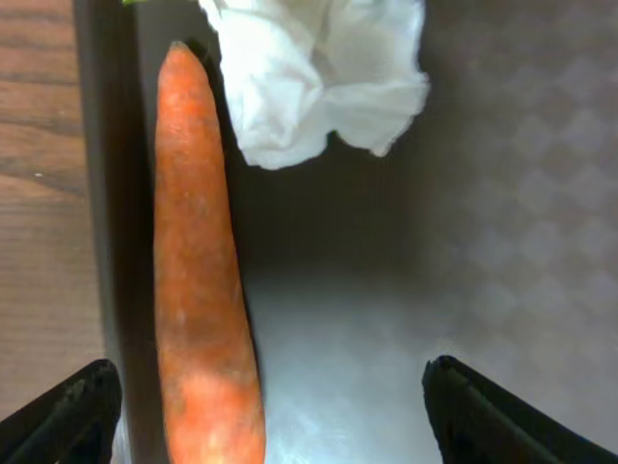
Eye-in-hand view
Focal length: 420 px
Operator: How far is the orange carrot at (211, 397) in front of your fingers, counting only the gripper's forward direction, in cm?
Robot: 0.9 centimeters
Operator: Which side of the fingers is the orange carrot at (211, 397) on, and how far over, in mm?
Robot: left 15 millimeters
